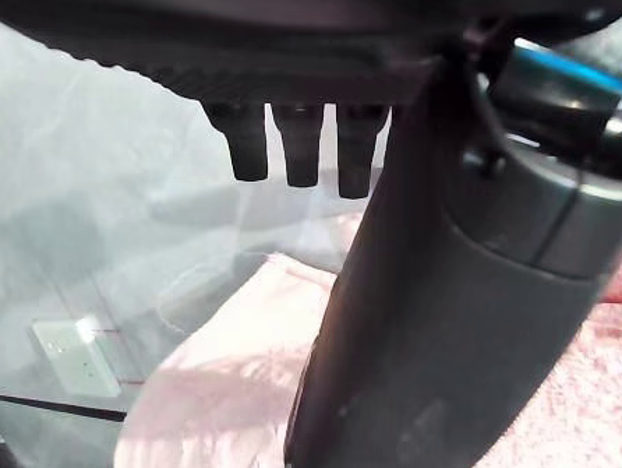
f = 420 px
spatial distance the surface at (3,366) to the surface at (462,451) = 63.2 cm
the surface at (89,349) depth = 44.2 cm
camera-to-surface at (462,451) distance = 7.4 cm
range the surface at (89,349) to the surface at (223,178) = 27.8 cm
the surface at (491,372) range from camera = 6.2 cm
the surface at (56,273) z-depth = 41.1 cm
